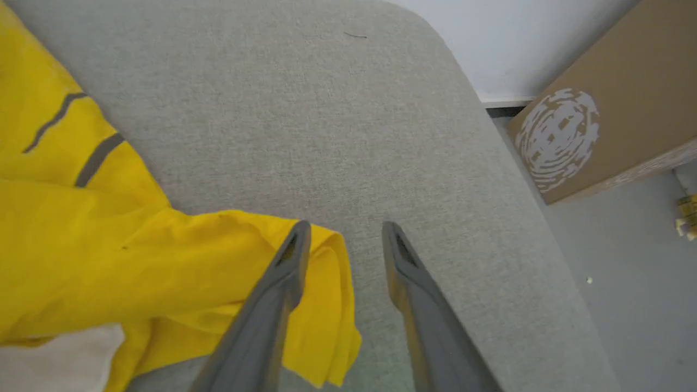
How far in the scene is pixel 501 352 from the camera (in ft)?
0.47

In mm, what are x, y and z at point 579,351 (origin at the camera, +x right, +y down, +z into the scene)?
(144, 97, 157)

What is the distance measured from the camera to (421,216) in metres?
0.16

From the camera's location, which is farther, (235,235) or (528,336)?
(528,336)

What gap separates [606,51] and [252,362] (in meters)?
0.72

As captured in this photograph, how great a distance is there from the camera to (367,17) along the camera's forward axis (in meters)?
0.25

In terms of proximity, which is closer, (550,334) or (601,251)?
(550,334)

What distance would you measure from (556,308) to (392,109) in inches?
6.72

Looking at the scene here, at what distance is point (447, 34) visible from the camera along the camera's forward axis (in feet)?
1.45

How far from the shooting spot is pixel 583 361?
155 millimetres

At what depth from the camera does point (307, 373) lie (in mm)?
110

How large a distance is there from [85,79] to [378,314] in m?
0.21

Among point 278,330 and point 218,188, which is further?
point 218,188

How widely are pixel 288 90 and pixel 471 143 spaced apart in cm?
14.1

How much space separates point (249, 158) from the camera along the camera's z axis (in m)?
0.15

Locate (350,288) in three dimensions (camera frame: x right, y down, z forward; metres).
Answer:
(0.002, 0.043, 0.123)

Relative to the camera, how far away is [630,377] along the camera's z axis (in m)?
0.48
